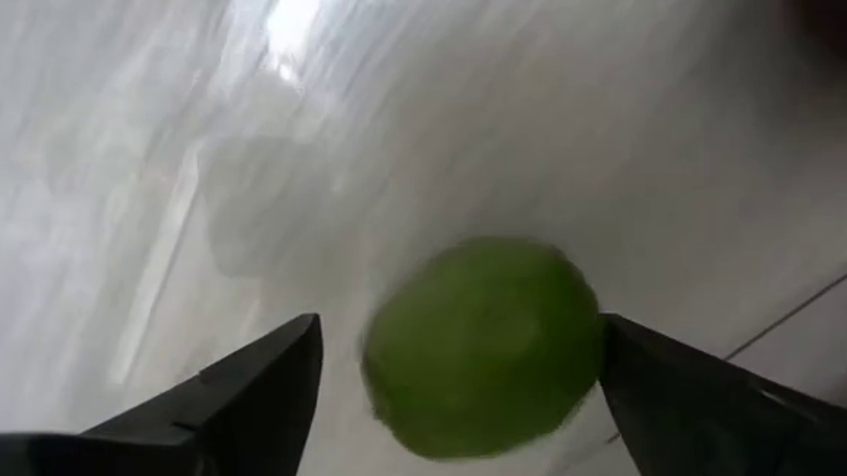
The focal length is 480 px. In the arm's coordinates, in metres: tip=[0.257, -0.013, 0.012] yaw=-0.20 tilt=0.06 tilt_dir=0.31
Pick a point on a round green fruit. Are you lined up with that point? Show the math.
Round green fruit: pixel (483, 347)
Where the gripper would land: (458, 338)
Offset right in the image ≈ 0.005 m
Offset up in the image ≈ 0.000 m
Image right, in the arm's axes = (cos(yaw), sin(yaw)) = (cos(-0.20), sin(-0.20)) = (0.980, -0.199)
Image up, in the arm's axes = (-sin(yaw), cos(yaw)) = (0.199, 0.980)
Move = offset right × image right + offset up × image up = 0.005 × (0.980, -0.199) + 0.000 × (0.199, 0.980) = (0.005, -0.001) m
Goal = tip + move = (0.257, -0.013) + (0.005, -0.001) = (0.262, -0.014) m
Distance to move = √(0.005² + (-0.001)²) = 0.005 m
Lined up (within 0.02 m)? 0.005 < 0.02, so yes
